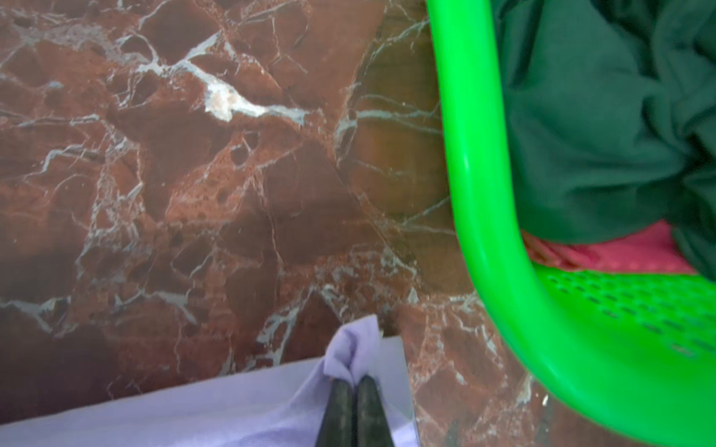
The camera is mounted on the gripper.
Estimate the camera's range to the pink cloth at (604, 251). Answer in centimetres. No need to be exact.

I'd estimate 14 cm.

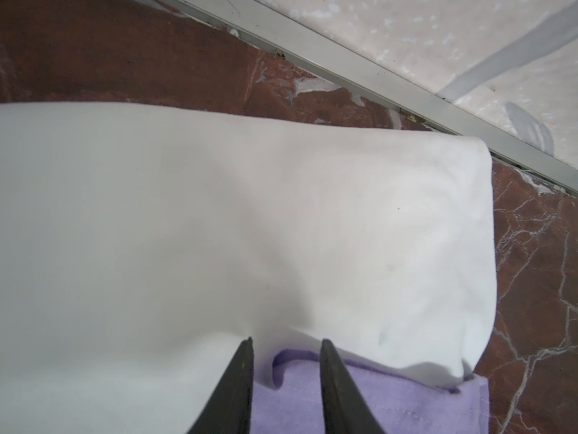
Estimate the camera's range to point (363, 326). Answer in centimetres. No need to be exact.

I'd estimate 11 cm.

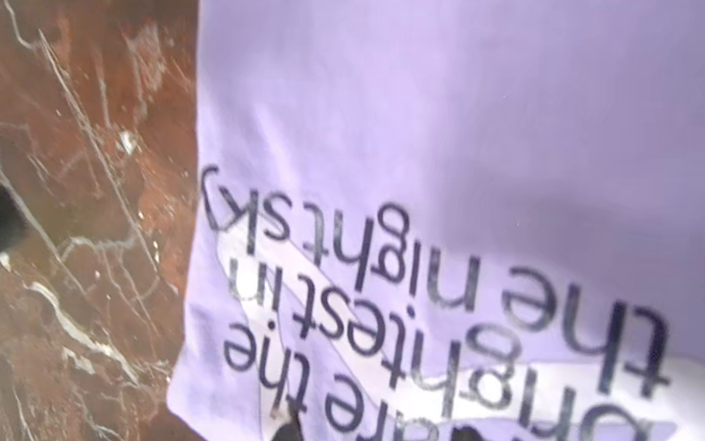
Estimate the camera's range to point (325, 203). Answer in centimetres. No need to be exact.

I'd estimate 15 cm.

